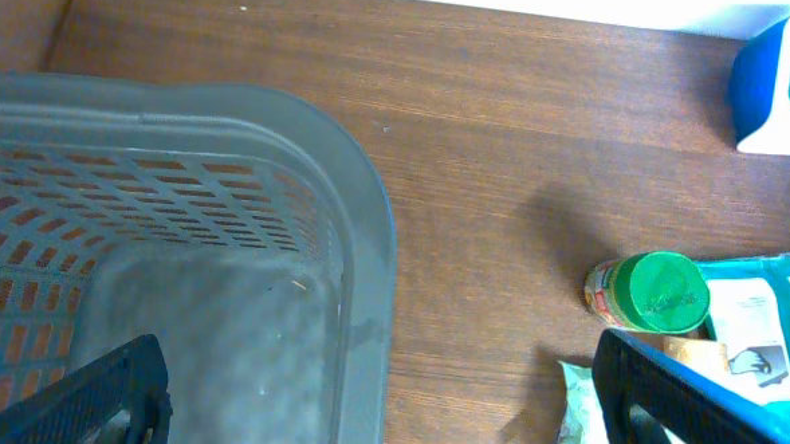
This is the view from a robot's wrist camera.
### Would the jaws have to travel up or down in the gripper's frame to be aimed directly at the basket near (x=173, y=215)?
In the gripper's frame, the vertical direction toward the basket near (x=173, y=215) is down.

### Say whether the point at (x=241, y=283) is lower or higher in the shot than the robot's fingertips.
In the shot, the point at (x=241, y=283) appears higher than the robot's fingertips.

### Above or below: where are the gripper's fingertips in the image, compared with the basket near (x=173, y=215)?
The gripper's fingertips appear below the basket near (x=173, y=215) in the image.

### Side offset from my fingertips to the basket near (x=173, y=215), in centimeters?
14.9 centimeters to the left, approximately.

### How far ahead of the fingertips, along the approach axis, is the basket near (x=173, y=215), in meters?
Close to 0.203 meters.

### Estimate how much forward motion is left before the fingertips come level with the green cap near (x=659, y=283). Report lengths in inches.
The green cap near (x=659, y=283) is 8.6 inches ahead.

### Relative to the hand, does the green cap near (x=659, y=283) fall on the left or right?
Looks like right.

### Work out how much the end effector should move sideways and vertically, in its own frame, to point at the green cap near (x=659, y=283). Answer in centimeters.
It's 22.7 centimeters to the right and 14.3 centimeters down in the gripper's frame.

